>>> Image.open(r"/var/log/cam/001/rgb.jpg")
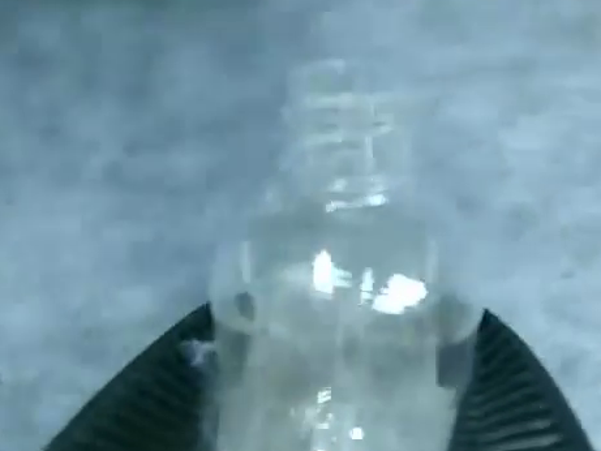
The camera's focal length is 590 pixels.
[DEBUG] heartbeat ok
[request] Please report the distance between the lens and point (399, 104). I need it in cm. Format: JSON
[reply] {"answer_cm": 9.8}
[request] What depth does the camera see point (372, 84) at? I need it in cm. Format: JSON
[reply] {"answer_cm": 9.7}
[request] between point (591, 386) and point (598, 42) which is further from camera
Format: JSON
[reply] {"answer": "point (591, 386)"}
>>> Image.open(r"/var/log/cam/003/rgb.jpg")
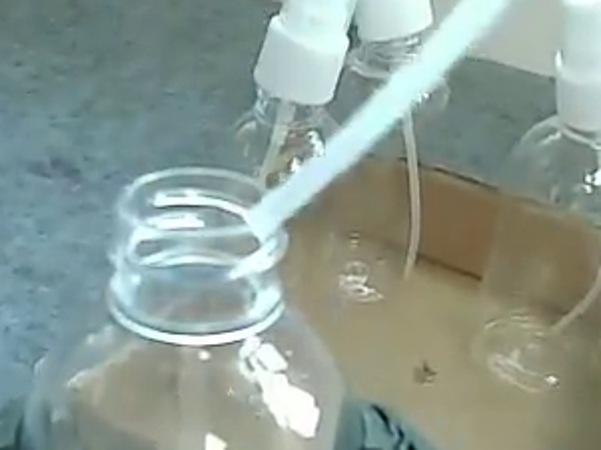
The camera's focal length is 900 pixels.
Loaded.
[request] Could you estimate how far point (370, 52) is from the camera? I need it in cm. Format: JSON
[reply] {"answer_cm": 28.2}
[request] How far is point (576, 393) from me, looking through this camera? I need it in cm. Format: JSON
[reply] {"answer_cm": 31.3}
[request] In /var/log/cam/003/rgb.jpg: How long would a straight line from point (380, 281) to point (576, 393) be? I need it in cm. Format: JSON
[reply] {"answer_cm": 8.0}
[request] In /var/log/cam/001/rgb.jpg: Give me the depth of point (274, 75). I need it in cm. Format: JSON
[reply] {"answer_cm": 9.8}
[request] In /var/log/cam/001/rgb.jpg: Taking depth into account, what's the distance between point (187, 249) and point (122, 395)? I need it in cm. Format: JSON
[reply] {"answer_cm": 3.3}
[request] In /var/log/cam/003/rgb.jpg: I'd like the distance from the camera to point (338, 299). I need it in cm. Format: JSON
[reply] {"answer_cm": 34.0}
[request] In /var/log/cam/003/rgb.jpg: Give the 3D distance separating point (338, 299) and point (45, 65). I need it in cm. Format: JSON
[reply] {"answer_cm": 22.8}
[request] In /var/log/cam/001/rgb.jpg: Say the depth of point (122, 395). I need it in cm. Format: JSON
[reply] {"answer_cm": 9.2}
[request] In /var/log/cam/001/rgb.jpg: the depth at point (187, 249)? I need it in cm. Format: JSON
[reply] {"answer_cm": 11.7}
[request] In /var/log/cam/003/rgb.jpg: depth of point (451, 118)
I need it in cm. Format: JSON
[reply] {"answer_cm": 44.8}
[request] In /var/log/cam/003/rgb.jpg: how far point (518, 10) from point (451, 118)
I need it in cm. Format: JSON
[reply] {"answer_cm": 7.3}
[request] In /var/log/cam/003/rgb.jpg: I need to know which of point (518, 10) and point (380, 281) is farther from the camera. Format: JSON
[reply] {"answer": "point (518, 10)"}
